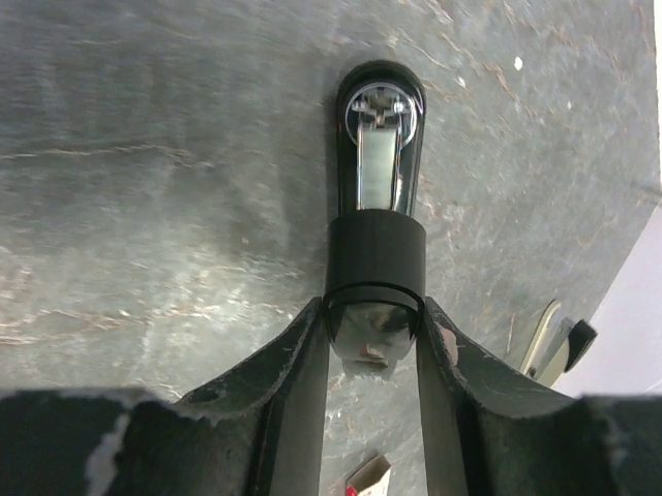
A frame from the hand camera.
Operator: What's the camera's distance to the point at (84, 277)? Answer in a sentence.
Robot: The depth of the point at (84, 277) is 0.153 meters.
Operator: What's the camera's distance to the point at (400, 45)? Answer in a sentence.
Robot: The depth of the point at (400, 45) is 0.193 meters.
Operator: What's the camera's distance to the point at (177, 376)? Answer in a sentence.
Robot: The depth of the point at (177, 376) is 0.196 meters.
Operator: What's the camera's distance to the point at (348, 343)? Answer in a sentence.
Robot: The depth of the point at (348, 343) is 0.100 meters.
